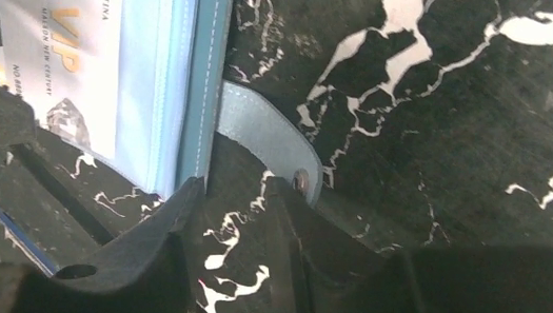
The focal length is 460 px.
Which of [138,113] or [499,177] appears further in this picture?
[138,113]

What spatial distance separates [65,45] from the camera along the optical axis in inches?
6.50

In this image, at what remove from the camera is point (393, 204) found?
0.15 m

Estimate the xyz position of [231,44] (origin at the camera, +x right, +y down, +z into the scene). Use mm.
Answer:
(-15, -37, 148)

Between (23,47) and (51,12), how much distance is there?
2.6cm

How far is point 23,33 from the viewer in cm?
17.1

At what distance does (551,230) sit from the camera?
0.13 m

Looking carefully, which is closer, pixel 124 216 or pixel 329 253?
pixel 329 253

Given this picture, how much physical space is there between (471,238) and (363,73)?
0.197ft

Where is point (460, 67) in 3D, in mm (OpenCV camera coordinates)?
(47, -23, 120)

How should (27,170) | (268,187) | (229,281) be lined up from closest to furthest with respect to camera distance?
(268,187) < (229,281) < (27,170)

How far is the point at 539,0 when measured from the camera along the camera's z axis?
4.15 inches

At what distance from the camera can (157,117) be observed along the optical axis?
6.39 inches

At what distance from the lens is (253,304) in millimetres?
210

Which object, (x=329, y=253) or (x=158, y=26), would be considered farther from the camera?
(x=158, y=26)

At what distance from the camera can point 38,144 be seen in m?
0.23

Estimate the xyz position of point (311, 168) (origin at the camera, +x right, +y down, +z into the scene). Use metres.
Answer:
(0.011, 0.004, 0.155)

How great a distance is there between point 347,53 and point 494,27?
3.8 centimetres

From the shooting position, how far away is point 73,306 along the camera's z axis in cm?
4.3

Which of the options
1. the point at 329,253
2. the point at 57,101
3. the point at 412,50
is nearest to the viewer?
the point at 329,253

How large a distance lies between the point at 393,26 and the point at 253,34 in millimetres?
43

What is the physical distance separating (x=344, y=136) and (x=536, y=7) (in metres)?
0.06

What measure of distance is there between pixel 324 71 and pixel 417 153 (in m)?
0.04
